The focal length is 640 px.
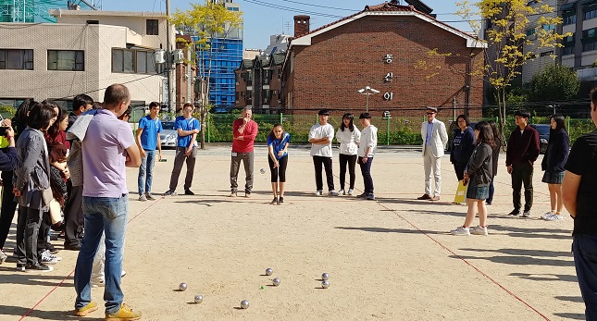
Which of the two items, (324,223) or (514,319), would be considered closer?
(514,319)

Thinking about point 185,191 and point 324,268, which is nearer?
point 324,268

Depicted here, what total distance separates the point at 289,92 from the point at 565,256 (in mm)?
45470

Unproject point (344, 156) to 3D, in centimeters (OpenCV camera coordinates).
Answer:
(105, -8, 1452)

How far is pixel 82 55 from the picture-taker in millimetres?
46406

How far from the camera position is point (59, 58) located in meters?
46.4

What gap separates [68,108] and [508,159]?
135 feet

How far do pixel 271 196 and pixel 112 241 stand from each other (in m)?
8.97

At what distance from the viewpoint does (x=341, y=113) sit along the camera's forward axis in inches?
1817

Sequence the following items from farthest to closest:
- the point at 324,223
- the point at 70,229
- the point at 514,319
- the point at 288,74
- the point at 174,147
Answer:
the point at 288,74 > the point at 174,147 > the point at 324,223 > the point at 70,229 > the point at 514,319

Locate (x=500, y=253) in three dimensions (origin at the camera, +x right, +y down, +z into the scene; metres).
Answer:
(2.58, 1.18, 8.16)

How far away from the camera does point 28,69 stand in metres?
46.2

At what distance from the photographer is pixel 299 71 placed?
4628 centimetres

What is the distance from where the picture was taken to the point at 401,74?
152ft

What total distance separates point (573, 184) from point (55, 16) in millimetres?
59646

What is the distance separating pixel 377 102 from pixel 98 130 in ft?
138

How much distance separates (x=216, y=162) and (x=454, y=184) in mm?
10722

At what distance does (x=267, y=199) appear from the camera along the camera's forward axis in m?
13.5

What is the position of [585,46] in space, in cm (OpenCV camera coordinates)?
(2924, -1160, 6512)

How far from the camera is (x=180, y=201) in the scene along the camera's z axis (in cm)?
1288

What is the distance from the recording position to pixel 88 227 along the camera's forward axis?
5250mm

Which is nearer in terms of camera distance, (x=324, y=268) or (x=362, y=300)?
(x=362, y=300)

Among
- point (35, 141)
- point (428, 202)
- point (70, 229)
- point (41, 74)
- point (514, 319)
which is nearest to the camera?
point (514, 319)
